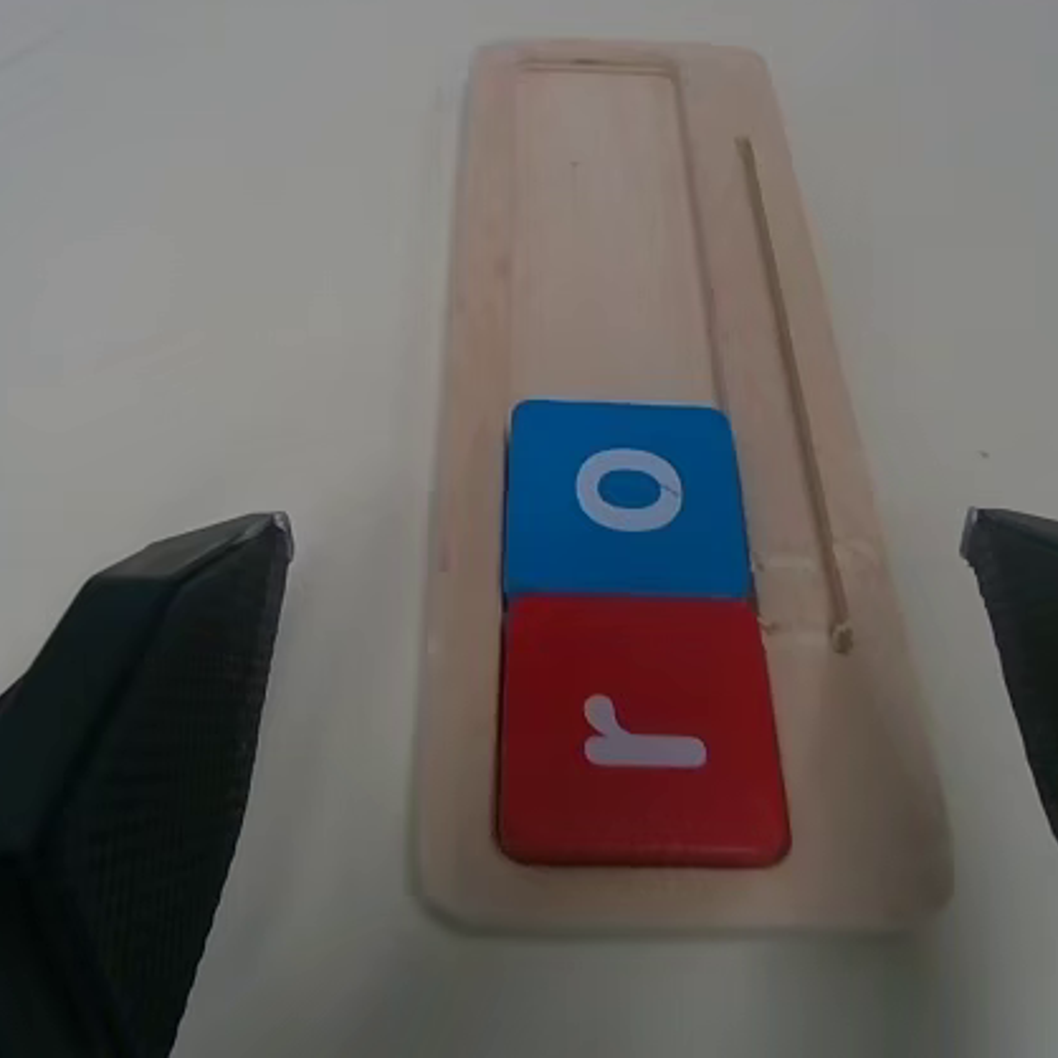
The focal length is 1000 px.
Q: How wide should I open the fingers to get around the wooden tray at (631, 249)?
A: 5.9 cm
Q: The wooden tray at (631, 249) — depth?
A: 16.7 cm
